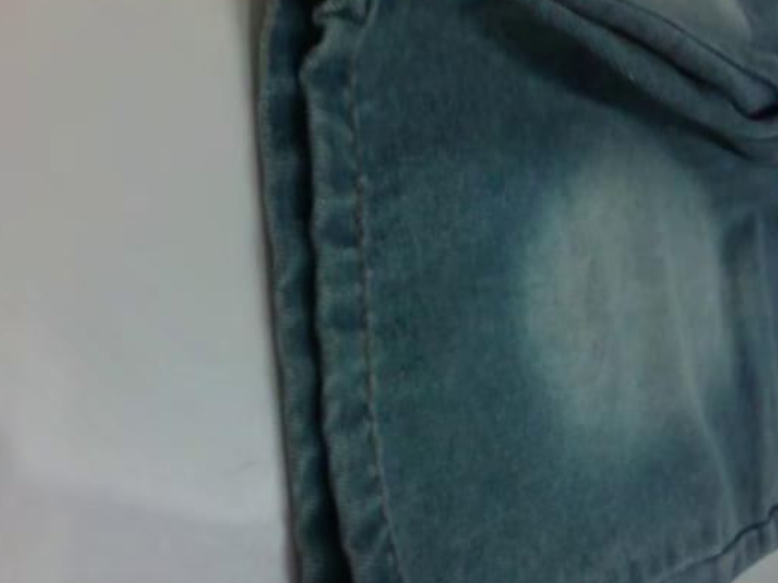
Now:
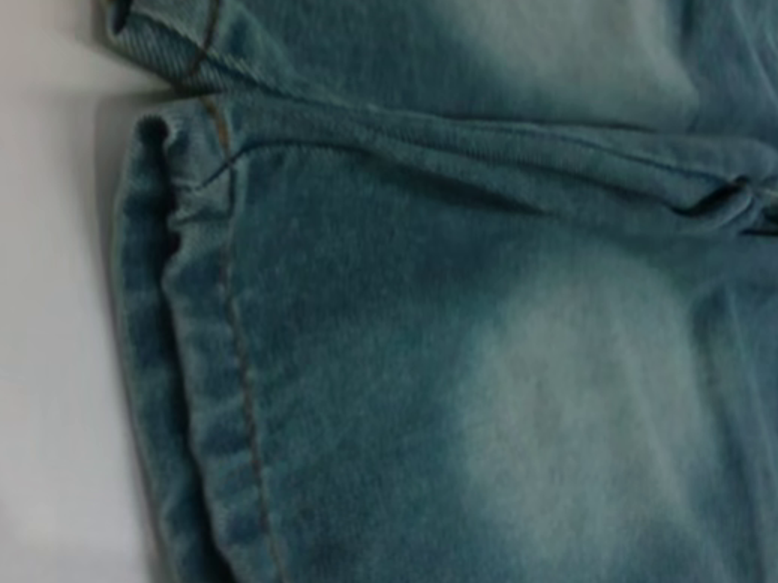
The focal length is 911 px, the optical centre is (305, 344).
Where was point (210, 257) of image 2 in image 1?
[340, 60]
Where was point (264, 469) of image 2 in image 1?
[367, 271]
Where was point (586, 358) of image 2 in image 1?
[634, 251]
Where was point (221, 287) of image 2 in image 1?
[346, 92]
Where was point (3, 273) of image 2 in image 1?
[170, 33]
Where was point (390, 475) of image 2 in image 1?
[465, 308]
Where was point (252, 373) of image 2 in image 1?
[364, 180]
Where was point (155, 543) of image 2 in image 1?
[270, 315]
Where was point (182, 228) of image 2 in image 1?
[326, 21]
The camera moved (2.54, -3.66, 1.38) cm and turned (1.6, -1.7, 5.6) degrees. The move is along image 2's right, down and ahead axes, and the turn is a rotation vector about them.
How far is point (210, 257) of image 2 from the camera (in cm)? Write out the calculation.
Same point in image 1: (340, 60)
Lens distortion: small
Corrected for the turn = (340, 60) rotated by (-1.6, 1.7, -5.6) degrees = (340, 84)
Disparity in y = 84 - 257 = -173 px
Pixels from centre = 84 - 344 = -260 px
Depth = (focal length * move down - pixels from centre * move ahead) / disparity = (911 * (-3.66) - (-260) * 1.38) / (-173) = (-3334.26 - (-358.8)) / (-173) = -2975.46 / (-173) = 17.2 cm
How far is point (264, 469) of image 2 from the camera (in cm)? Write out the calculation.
Same point in image 1: (367, 271)
Lens distortion: small
Corrected for the turn = (367, 271) rotated by (-1.6, 1.7, -5.6) degrees = (388, 289)
Disparity in y = 289 - 469 = -180 px
Pixels from centre = 289 - 344 = -55 px
Depth = (focal length * move down - pixels from centre * move ahead) / disparity = (911 * (-3.66) - (-55) * 1.38) / (-180) = (-3334.26 - (-75.9)) / (-180) = -3258.36 / (-180) = 18.1 cm
